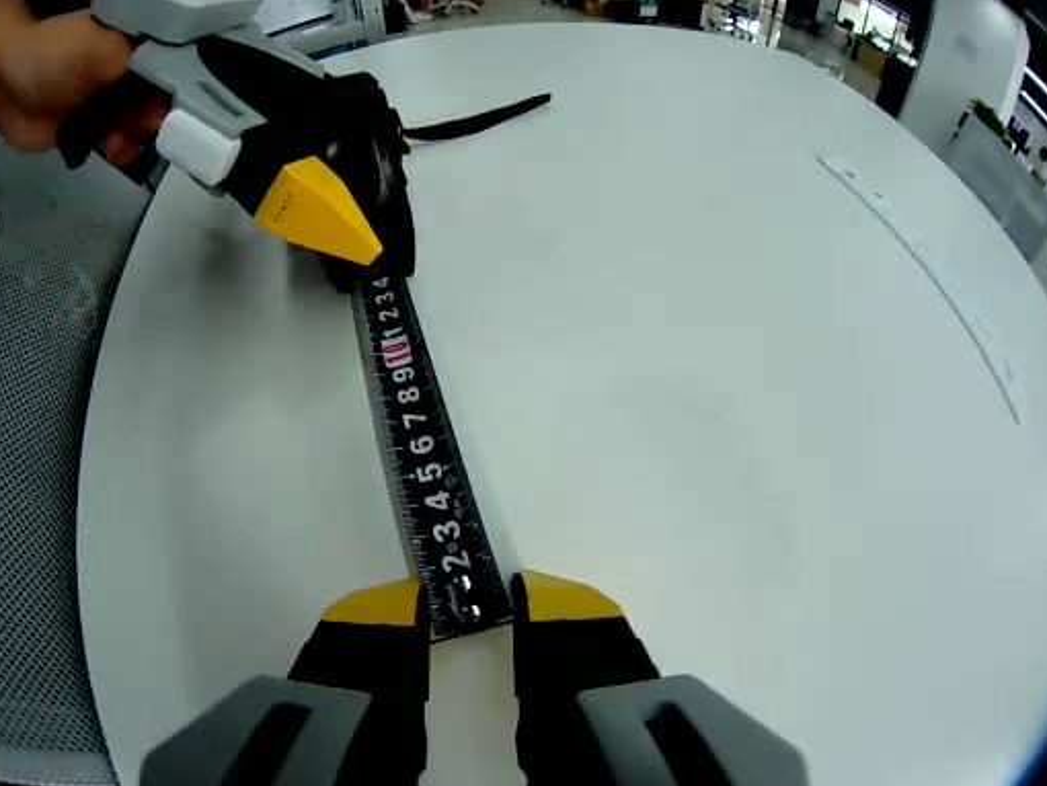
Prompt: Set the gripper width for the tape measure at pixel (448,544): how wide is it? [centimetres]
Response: 2.3 cm

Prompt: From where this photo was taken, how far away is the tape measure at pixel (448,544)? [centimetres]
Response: 11.7 cm

